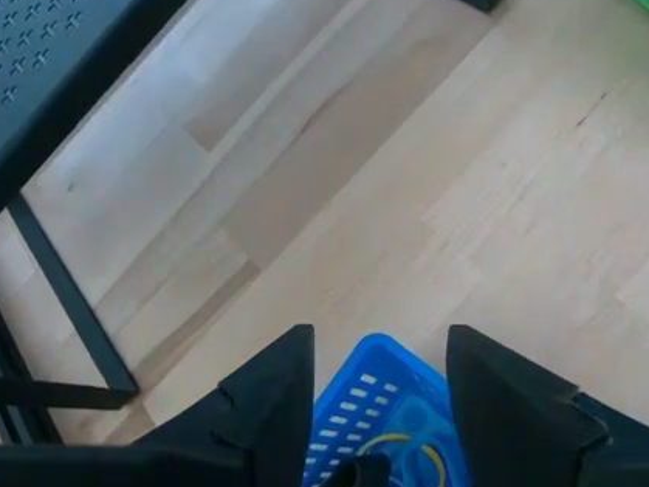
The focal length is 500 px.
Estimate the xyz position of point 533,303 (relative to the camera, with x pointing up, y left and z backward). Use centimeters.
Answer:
(-2.8, -9.7, -23.0)

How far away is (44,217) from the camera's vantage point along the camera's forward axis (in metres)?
0.378

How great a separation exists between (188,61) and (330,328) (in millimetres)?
231

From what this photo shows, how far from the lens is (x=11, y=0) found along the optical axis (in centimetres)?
18.5

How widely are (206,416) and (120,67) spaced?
0.137 meters

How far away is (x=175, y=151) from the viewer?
1.140 ft

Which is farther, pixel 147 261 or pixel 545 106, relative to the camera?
pixel 147 261

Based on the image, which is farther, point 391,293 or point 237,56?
point 237,56

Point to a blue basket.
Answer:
(383, 444)

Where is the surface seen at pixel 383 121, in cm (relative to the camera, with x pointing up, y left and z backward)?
(7.0, -3.4, -29.2)

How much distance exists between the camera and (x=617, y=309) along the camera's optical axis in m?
0.215

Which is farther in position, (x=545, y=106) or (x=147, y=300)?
(x=147, y=300)

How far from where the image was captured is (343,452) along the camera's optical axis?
0.735 feet

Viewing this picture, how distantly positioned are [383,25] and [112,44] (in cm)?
19.9

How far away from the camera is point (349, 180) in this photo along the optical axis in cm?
28.8

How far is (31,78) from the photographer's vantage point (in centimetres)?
16.4

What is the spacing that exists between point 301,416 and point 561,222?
0.196 m

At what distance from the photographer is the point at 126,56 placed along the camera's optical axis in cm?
16.4
